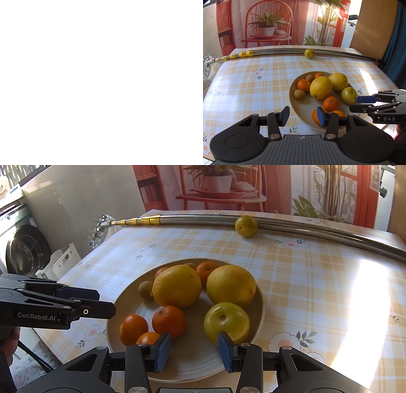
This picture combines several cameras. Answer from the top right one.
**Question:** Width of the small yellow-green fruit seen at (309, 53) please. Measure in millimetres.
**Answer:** Looks like 45 millimetres.

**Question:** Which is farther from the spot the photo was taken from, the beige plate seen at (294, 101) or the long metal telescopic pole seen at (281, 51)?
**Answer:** I think the long metal telescopic pole.

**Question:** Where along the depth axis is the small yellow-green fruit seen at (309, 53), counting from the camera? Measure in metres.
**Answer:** About 0.389 metres from the camera.

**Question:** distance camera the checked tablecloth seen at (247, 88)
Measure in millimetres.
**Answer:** 249 millimetres.

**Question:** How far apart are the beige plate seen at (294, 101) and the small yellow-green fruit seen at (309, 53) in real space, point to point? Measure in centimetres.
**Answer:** Looks like 24.8 centimetres.

